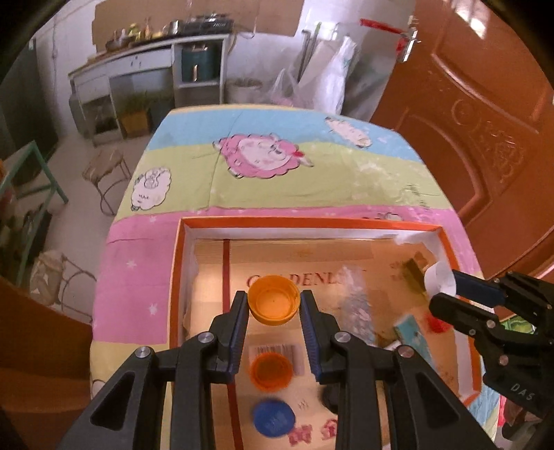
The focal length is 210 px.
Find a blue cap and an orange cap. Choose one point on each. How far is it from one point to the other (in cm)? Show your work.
Blue cap: at (274, 416), depth ≈ 10.9 cm
Orange cap: at (274, 297), depth ≈ 12.5 cm
Difference in the image plane ≈ 8.6 cm
Depth difference = 12.5 - 10.9 = 1.6 cm
Distance = √(difference in the image plane² + depth difference²) = √(8.6² + 1.6²) = 8.7 cm
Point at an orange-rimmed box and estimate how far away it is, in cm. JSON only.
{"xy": [191, 313], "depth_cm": 15.0}
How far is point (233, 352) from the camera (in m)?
0.074
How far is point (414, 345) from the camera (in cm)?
14.8
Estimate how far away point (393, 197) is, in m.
0.271
